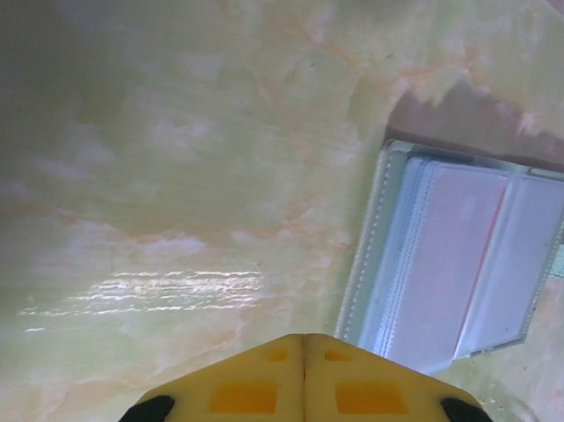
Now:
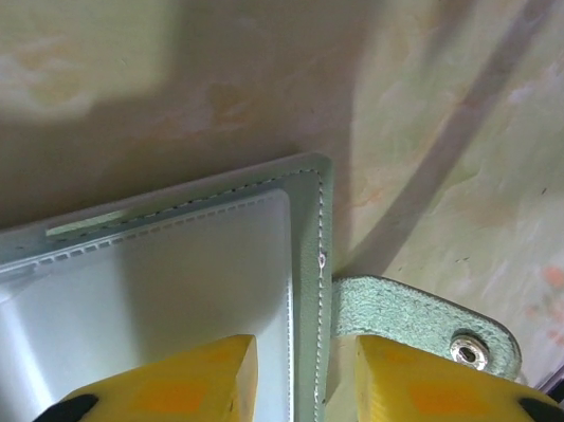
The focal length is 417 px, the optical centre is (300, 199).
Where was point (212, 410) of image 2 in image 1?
on the gripper
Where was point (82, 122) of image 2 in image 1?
[534, 138]
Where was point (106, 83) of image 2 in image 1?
[542, 128]
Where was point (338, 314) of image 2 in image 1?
[550, 258]
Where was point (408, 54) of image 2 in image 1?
out of view
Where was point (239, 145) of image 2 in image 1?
[554, 162]
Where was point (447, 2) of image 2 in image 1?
out of view
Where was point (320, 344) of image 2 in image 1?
[548, 266]
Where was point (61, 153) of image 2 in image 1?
[527, 147]
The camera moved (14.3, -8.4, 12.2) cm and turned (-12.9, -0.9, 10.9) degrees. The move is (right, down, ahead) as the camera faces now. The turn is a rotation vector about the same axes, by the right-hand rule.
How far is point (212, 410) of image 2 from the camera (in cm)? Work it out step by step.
In image 1: it moves with the camera, so can't triangulate
Depth ~ 6.1 cm
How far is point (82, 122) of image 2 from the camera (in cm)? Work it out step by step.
In image 1: (534, 138)
Lens distortion: small
Without the rotation = (534, 138) rotated by (12.9, 0.9, -10.9) degrees = (534, -13)
Disparity in x = 534 - 82 = 452 px
Pixels from centre = 534 - 300 = 234 px
Depth = (focal length * move right - pixels from centre * move ahead) / disparity = (417 * 14.3 - 234 * 12.2) / 452 = (5963.1 - 2854.8) / 452 = 3108.3 / 452 = 6.9 cm
